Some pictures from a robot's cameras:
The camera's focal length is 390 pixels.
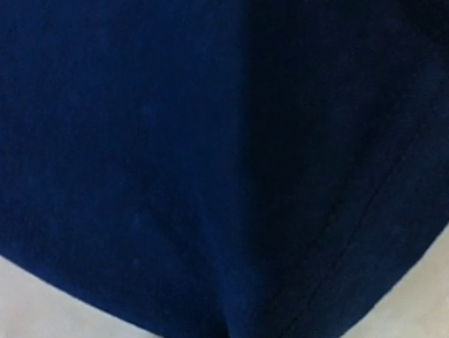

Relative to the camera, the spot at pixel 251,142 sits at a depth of 0.08 m.
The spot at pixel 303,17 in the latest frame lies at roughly 0.07 m from the camera.
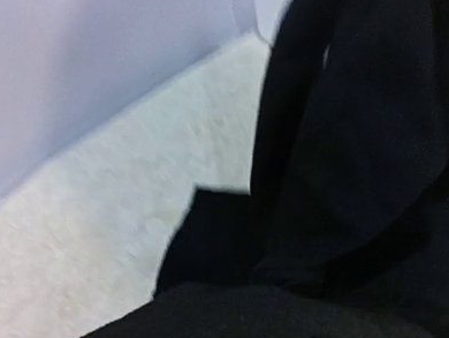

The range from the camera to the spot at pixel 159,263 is 0.47 m.
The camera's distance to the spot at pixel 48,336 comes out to 0.42 m.
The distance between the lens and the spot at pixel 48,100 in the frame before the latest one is 0.08 m.
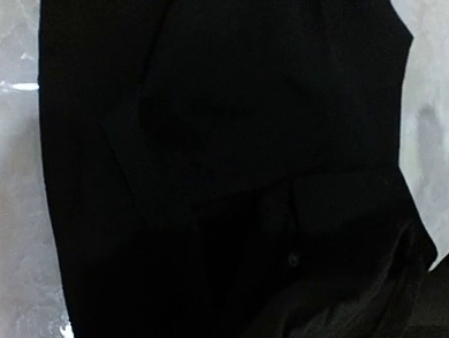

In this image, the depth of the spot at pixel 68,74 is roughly 0.19 m.
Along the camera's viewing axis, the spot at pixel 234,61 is 0.21 m out.
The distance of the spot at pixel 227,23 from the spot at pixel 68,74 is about 0.09 m.
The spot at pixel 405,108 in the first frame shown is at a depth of 0.07 m.
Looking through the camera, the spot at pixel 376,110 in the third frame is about 0.28 m away.
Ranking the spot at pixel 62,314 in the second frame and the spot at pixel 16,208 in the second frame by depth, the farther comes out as the spot at pixel 16,208 in the second frame.
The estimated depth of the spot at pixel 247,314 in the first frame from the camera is 0.09 m.
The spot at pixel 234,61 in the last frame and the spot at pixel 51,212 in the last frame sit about 0.13 m from each other.
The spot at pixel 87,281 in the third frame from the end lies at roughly 0.09 m from the camera.
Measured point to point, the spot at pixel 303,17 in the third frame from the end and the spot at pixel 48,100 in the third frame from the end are 0.05 m apart.
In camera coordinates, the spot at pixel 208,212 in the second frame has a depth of 0.50 m.
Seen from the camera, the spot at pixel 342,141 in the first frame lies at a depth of 0.07 m.
